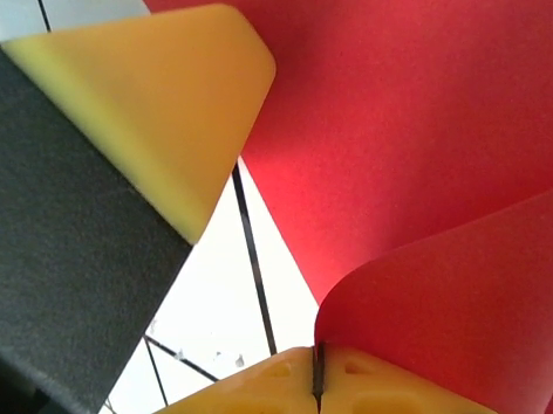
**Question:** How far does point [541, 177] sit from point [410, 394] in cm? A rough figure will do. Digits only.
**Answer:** 4

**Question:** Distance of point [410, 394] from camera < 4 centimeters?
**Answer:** No.

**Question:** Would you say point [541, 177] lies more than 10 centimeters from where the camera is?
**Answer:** No.

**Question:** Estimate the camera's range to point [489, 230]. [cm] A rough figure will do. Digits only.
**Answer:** 7

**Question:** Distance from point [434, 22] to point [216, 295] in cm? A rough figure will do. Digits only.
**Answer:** 12

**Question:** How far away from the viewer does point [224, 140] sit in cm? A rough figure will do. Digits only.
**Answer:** 7

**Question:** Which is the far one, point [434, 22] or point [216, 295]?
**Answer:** point [216, 295]

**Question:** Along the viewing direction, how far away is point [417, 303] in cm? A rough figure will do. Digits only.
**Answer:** 8

